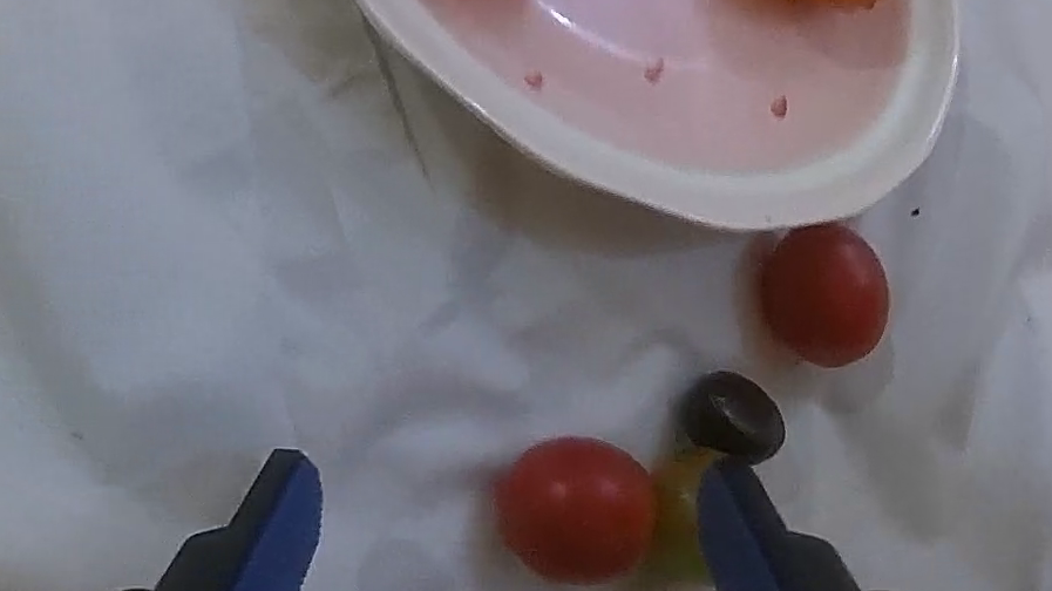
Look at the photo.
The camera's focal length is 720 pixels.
The breadth of the red tomato seen at (x=572, y=501) is about 3.2 cm.
Of the dark fruit seen at (x=728, y=416) and the white cloth seen at (x=19, y=25), the camera is closer to the white cloth.
The red tomato seen at (x=572, y=501) is at a depth of 13.7 cm.
